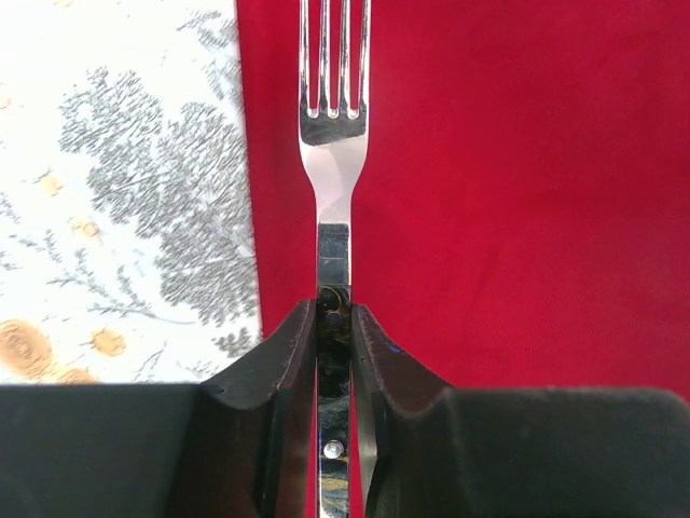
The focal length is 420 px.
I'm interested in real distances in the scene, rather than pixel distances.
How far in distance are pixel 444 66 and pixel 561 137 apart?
6.3 centimetres

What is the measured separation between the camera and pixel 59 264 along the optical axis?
234 millimetres

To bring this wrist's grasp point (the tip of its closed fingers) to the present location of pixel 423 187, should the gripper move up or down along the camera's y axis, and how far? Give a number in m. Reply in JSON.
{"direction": "up", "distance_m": 0.054}

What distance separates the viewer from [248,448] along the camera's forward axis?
4.8 centimetres

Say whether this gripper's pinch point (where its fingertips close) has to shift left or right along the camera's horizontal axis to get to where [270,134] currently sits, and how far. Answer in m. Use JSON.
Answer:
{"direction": "left", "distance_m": 0.031}

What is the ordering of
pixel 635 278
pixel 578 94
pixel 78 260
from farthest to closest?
pixel 78 260
pixel 635 278
pixel 578 94

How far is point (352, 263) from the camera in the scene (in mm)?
217

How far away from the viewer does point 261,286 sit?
0.226 metres

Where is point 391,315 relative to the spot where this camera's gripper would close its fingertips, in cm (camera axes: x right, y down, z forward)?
(3.0, 1.0, 7.4)

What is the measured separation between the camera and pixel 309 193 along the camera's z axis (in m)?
0.209

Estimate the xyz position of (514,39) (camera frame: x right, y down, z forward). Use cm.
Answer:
(7.8, -9.7, 18.2)

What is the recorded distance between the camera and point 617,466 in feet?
0.095

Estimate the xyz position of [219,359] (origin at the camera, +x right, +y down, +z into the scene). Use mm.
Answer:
(-67, 56, 242)

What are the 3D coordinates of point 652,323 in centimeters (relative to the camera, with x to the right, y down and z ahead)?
(16.1, 3.1, 21.2)

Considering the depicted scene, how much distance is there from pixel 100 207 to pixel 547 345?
0.247 metres

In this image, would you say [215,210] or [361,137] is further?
[215,210]

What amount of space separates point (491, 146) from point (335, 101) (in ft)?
0.289

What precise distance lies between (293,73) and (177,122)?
0.062 metres

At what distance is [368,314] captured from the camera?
0.429 ft

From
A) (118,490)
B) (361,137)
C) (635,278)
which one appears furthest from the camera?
(635,278)

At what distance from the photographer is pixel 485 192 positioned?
202 millimetres

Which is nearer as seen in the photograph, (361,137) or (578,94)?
(361,137)

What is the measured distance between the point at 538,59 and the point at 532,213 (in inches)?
2.68

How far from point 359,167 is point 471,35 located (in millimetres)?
94

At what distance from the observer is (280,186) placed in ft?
0.690

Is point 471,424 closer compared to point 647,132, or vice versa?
point 471,424

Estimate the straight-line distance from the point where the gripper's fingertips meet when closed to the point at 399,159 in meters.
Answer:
0.090
